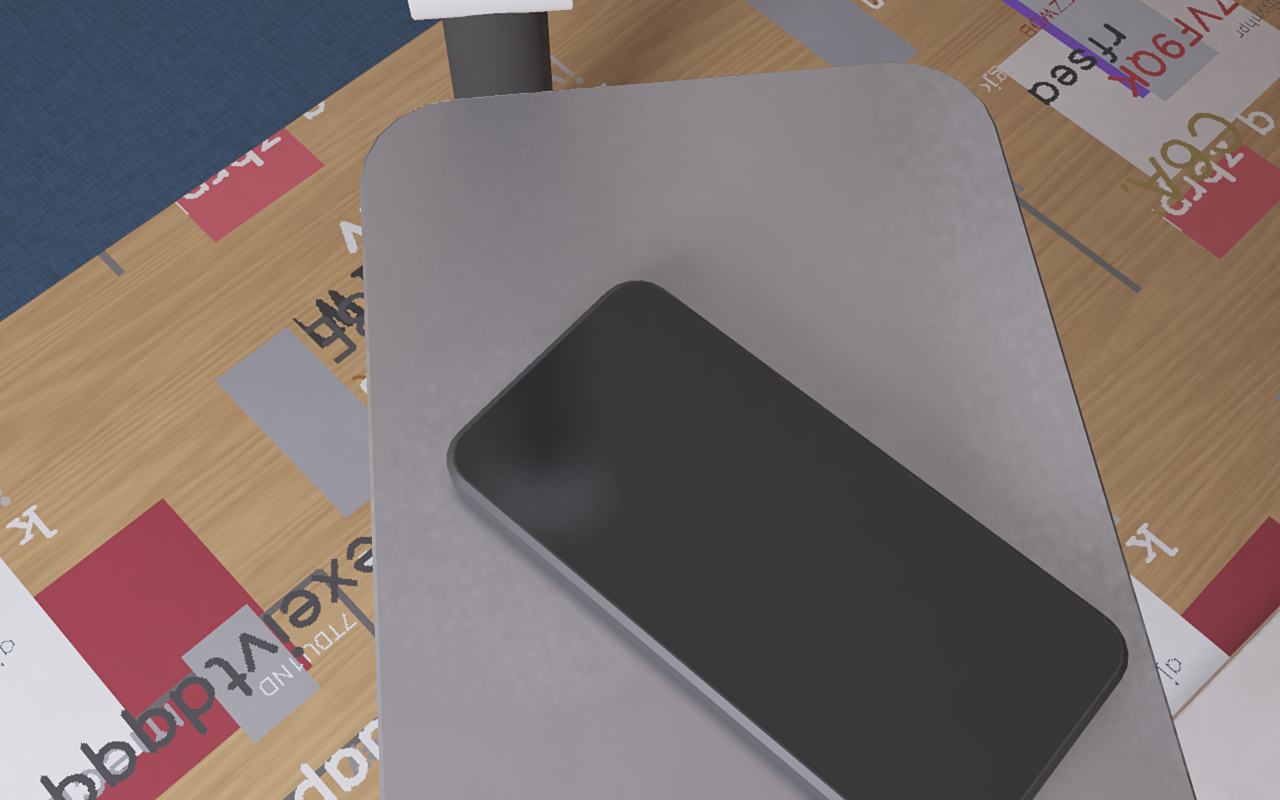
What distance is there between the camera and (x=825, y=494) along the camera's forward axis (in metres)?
0.32

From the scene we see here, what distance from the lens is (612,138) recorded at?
0.38 metres

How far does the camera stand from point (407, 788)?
0.30 m

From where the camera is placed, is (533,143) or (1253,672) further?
(1253,672)

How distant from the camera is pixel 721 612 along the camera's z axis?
0.31 meters

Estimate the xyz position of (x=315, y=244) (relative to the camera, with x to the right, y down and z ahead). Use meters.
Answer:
(-0.149, -0.071, 0.662)

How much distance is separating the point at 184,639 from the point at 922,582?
0.36 metres

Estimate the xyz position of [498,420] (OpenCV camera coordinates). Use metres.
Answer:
(-0.032, 0.005, 0.327)

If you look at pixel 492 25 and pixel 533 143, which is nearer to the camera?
pixel 533 143

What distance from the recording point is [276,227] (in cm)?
66.6

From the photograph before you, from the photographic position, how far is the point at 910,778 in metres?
0.29

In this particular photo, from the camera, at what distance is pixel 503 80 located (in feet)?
1.79

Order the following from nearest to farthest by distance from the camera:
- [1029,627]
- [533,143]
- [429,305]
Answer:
[1029,627], [429,305], [533,143]

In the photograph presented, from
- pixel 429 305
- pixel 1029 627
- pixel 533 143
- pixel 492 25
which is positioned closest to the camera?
pixel 1029 627

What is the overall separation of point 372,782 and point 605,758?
0.27 m

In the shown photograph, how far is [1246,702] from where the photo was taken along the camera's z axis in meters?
0.53

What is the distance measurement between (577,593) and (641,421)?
4.2cm

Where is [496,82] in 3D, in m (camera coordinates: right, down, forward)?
(-0.054, -0.120, 0.545)

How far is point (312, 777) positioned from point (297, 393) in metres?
0.17

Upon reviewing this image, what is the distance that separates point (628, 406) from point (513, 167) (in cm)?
8.0

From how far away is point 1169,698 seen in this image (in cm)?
56.4

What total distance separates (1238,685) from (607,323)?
32.3 centimetres
